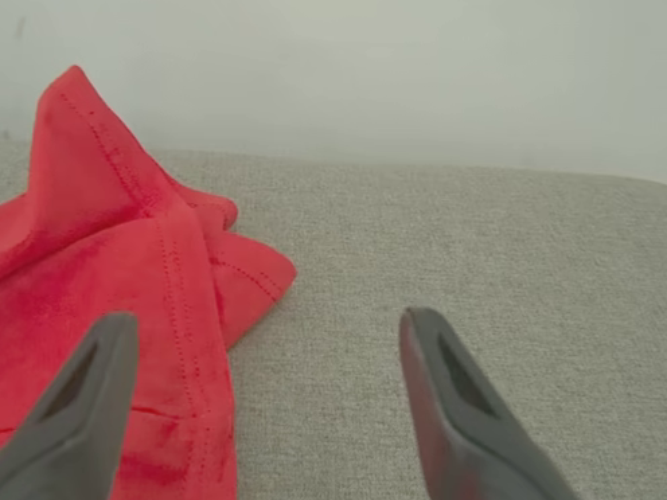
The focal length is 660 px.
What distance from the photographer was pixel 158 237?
0.256 meters

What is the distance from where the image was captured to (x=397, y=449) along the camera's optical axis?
237mm

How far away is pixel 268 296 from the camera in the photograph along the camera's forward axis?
10.25 inches

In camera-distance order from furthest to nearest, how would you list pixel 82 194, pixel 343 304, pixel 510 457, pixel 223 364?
pixel 343 304
pixel 82 194
pixel 223 364
pixel 510 457

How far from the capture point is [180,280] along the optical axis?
9.69 inches

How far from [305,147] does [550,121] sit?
0.190 metres

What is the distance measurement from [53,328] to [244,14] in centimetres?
30.1

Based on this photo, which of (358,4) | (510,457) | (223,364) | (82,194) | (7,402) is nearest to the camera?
(510,457)

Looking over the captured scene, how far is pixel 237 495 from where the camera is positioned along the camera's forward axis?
212 millimetres

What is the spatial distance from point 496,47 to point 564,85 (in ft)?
0.207

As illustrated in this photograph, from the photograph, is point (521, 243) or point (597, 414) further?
point (521, 243)

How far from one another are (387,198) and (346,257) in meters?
0.064

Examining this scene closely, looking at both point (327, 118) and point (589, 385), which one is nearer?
point (589, 385)

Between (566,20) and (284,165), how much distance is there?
0.791 ft

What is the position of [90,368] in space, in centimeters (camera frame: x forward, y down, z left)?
(9.1, 1.7, 3.5)

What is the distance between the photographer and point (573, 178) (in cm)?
42.2

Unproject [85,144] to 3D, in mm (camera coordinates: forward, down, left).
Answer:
(266, -43, 101)

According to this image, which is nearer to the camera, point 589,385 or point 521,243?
point 589,385

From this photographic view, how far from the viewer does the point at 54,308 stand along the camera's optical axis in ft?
0.751

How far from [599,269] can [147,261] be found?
0.748 ft

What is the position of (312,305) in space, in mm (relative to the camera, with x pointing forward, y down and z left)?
(285, 24, 9)

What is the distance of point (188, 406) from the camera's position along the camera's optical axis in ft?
0.721

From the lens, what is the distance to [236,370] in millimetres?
250
